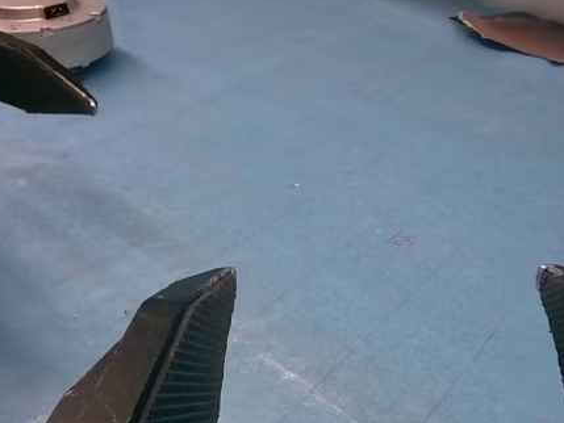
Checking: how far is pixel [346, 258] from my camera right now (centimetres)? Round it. Pixel [346, 258] sits about 26 cm away.
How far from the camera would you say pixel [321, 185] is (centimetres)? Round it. It's 31 cm away.
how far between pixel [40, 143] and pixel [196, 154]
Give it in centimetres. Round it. It's about 9 cm.
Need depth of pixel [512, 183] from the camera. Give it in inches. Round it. Approximately 13 in.
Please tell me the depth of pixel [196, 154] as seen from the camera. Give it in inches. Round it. 13 in from the camera.
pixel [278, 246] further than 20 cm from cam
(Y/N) Y.
